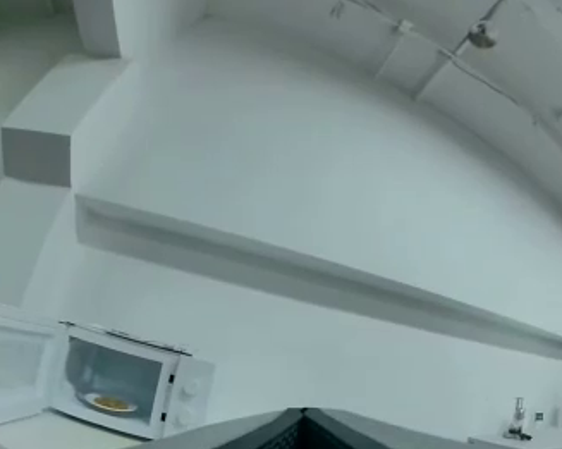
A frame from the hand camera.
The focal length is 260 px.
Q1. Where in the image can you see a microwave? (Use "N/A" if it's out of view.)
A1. (117,381)

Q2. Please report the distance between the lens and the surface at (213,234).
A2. That's 105.6 centimeters.

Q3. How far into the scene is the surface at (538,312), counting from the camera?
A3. 128.8 centimeters, roughly.

